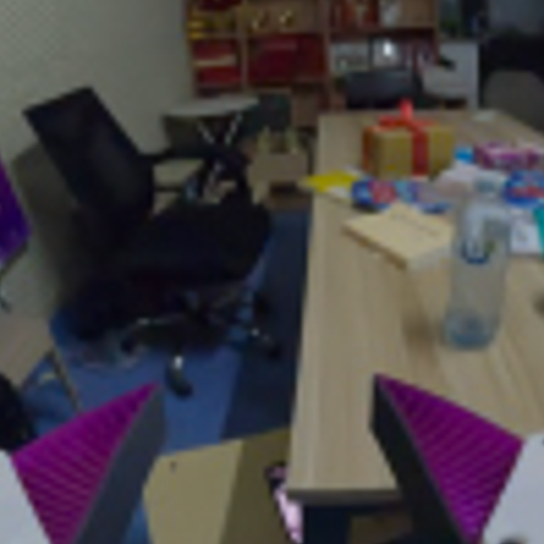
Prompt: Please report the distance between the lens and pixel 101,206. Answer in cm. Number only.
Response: 153

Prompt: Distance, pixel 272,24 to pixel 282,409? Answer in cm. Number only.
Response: 282

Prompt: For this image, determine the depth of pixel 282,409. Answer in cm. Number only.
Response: 163

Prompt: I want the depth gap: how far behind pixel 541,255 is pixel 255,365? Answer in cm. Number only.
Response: 112

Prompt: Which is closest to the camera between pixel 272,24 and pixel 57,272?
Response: pixel 57,272

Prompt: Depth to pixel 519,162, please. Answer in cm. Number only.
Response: 111

